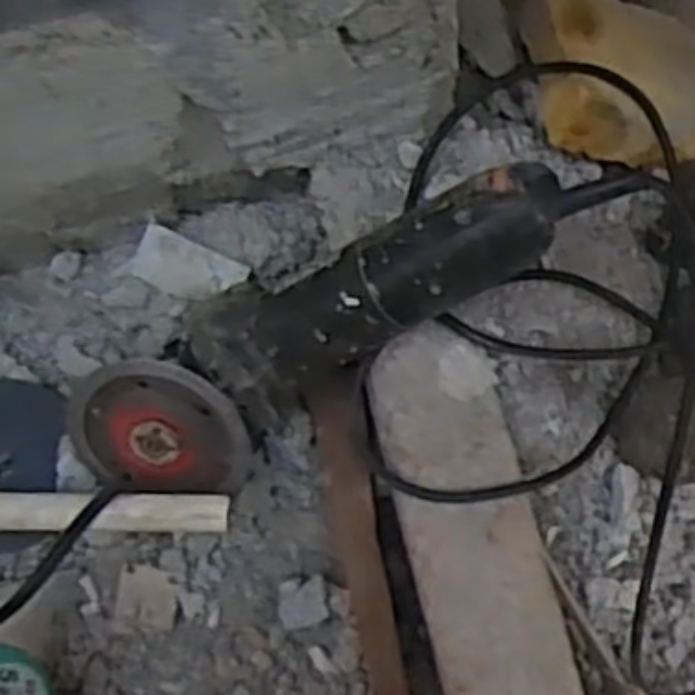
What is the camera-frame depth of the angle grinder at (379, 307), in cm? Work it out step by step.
Opposite edges: (244, 421), (638, 172)
Real size parallel to the image plane ≈ 25.0 cm
Size in pixels = √((638 - 244)² + (421 - 172)²) = 466 px
Focal length ≈ 1130 px
Depth = focal length × real size / size in pixels = 1130 × 25.0 / 466 = 60.6 cm
